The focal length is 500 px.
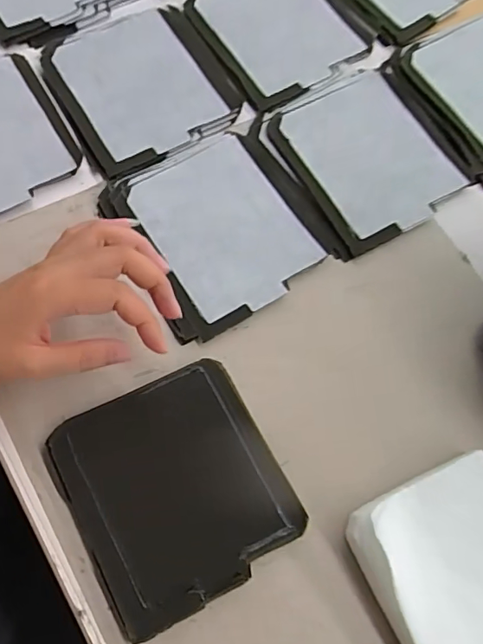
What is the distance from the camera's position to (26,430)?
30.6 cm

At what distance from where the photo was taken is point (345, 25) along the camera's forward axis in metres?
0.499

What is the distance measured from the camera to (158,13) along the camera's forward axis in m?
0.463

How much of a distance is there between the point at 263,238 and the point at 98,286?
0.521 feet

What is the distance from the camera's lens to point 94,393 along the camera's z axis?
1.076 feet

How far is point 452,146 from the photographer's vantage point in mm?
470

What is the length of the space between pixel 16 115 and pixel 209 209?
0.574 feet

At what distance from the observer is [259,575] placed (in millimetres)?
311

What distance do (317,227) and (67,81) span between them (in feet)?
0.784

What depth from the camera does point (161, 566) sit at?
0.289 m

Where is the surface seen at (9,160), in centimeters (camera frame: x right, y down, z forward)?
(-18.6, -12.3, 36.9)

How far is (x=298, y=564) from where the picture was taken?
1.048 ft

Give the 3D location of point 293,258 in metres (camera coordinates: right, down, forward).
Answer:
(0.029, -0.042, 0.395)

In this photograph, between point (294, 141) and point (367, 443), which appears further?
point (294, 141)

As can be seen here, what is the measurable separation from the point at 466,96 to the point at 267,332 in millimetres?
288

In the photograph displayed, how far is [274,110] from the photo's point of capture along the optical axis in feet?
1.477

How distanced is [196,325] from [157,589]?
0.176 meters

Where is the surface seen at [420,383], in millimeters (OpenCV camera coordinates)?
(118, 50, 395)

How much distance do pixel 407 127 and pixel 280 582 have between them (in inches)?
14.54
